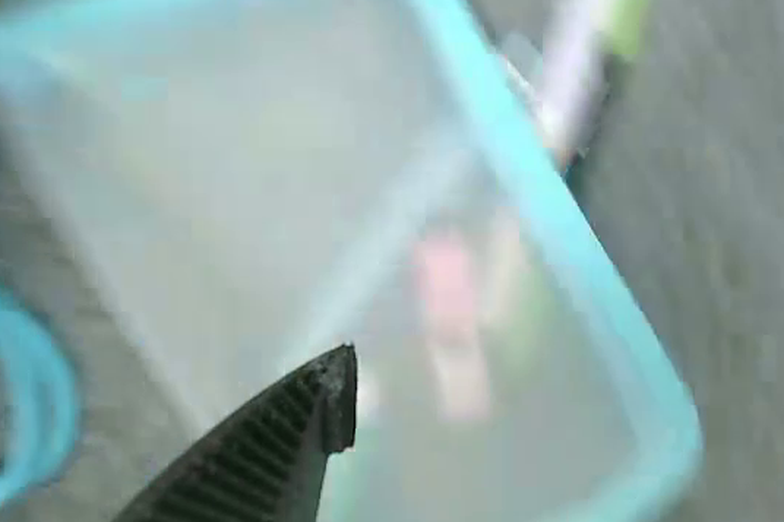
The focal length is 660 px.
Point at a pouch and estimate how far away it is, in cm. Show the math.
Pixel: (372, 250)
Endpoints: (158, 379), (540, 139)
Span in pixels = sqrt((540 - 158)^2 + (379 - 139)^2) = 451 px
Actual span ≈ 14.7 cm
Depth = focal length * actual span / span in pixels = 660 * 14.7 / 451 = 21.5 cm
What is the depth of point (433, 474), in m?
0.224
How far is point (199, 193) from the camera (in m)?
0.205
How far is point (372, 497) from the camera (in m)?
0.221
